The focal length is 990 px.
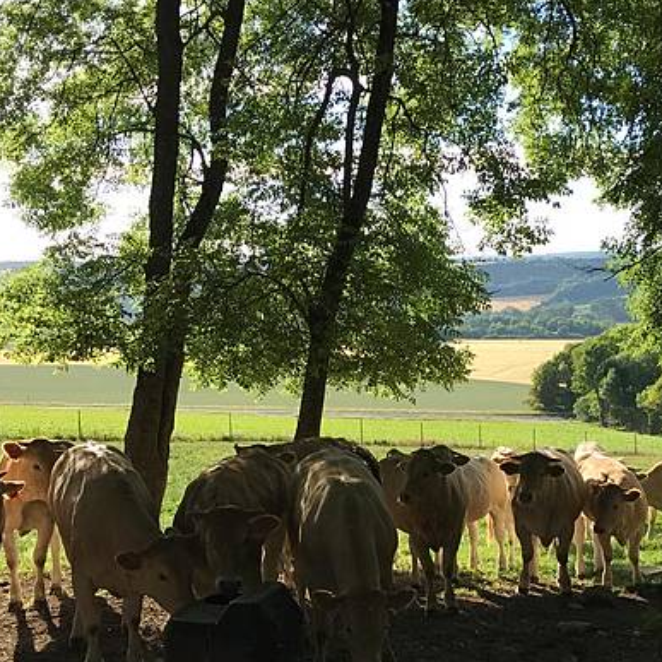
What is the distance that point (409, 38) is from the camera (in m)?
17.3

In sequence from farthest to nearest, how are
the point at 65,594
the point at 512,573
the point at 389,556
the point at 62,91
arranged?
1. the point at 62,91
2. the point at 512,573
3. the point at 65,594
4. the point at 389,556

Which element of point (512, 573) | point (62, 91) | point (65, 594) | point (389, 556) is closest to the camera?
point (389, 556)

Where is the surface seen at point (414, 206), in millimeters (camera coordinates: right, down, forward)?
(1448, -2145, 17211)

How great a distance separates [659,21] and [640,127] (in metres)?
1.03

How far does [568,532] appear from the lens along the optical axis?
1345 centimetres

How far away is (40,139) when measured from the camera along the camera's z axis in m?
18.4

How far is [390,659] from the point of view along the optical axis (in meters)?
9.01

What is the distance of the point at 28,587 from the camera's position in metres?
13.3

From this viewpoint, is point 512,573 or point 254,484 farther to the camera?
point 512,573

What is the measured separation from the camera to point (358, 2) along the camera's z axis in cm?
1700

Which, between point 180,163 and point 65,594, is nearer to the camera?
point 65,594

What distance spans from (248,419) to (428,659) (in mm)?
64675

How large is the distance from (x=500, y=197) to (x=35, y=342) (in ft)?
25.6

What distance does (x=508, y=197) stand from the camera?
1643 centimetres

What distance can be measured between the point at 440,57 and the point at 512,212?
2.87 metres

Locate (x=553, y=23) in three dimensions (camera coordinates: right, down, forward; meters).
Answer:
(3.69, -5.10, 16.70)

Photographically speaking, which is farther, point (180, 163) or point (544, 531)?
point (180, 163)

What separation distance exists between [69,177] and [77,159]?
1.25 ft

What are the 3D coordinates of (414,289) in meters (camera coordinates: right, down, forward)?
(1.28, -0.62, 15.15)

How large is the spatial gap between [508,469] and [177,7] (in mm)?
8129

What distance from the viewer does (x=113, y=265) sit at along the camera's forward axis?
15.8 m

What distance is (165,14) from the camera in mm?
14617
